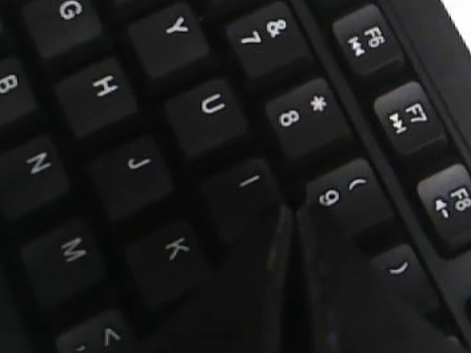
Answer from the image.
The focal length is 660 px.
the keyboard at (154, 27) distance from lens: 5.7 inches
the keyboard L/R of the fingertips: left
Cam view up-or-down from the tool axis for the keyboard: up
